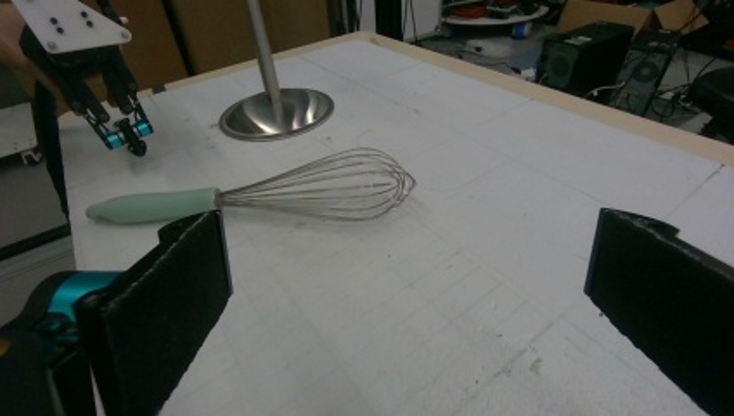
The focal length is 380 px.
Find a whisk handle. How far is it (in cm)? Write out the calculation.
Location: (135, 208)
Edges: (150, 193), (153, 220)
Span in pixels = sqrt((153 - 150)^2 + (220 - 193)^2) = 27 px
Real span: about 2.4 cm
Distance from the camera = focal length * real span / span in pixels = 380 * 2.4 / 27 = 33.8 cm
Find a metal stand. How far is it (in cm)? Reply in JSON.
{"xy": [279, 113], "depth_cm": 47.0}
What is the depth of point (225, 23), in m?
2.135
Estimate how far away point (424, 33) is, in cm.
292.7
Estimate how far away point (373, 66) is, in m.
0.600
